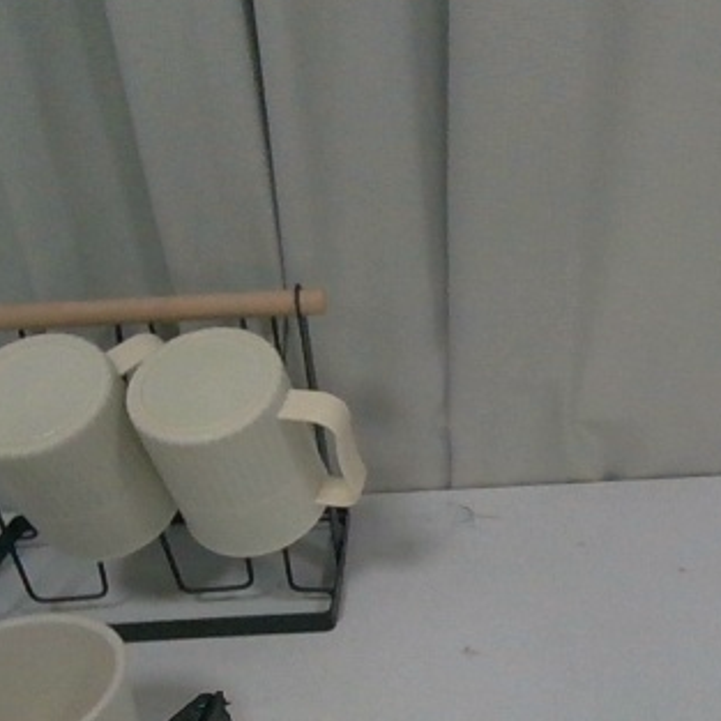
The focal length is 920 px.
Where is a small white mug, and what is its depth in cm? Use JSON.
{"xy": [40, 418], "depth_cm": 40.6}
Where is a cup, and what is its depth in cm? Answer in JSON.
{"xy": [14, 717], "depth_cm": 39.2}
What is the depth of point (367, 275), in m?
0.533
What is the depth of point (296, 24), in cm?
44.4
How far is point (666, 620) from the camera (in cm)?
51.4
